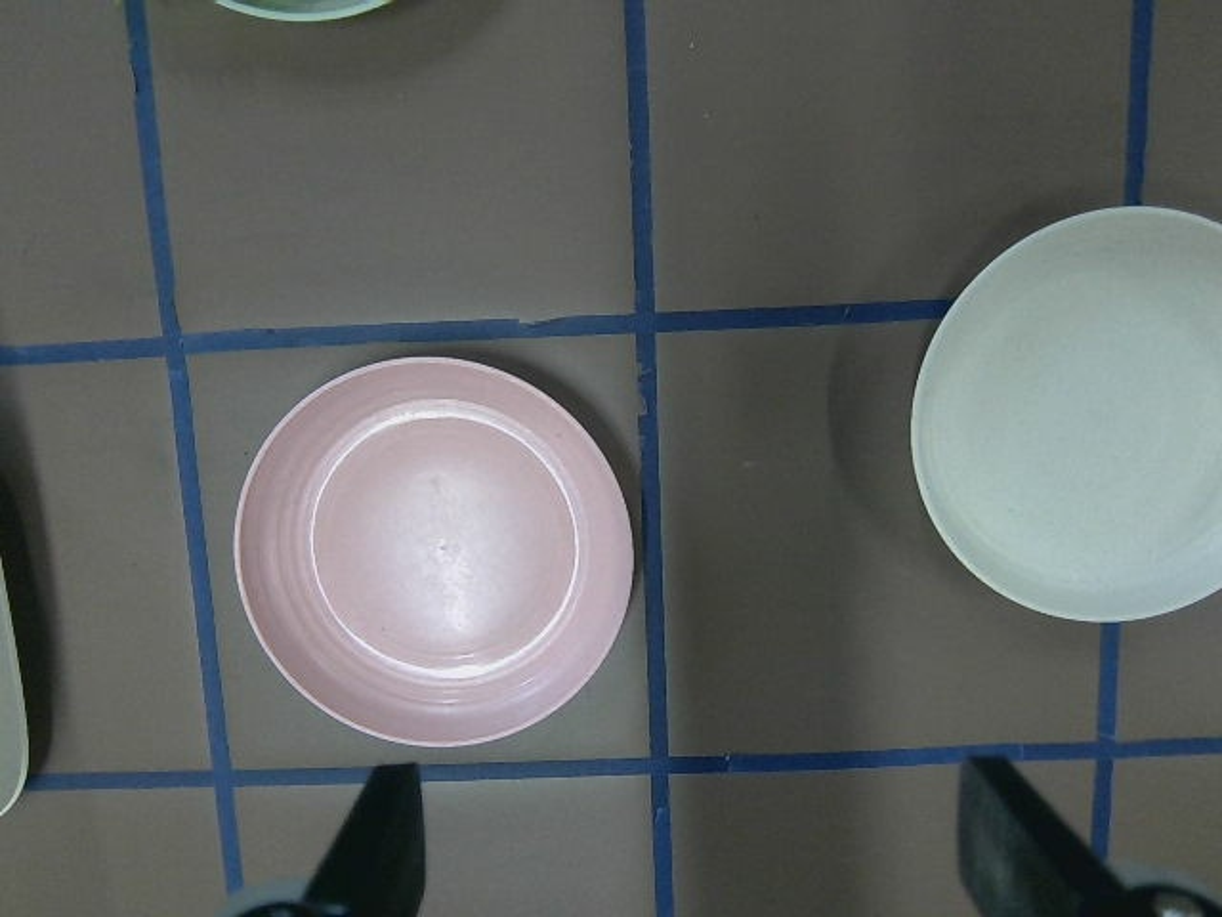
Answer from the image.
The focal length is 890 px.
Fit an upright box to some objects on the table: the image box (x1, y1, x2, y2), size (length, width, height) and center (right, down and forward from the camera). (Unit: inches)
- pink plate: [235, 357, 632, 747], [7.9, 7.9, 0.7], [-3.6, 2.0, 18.5] in

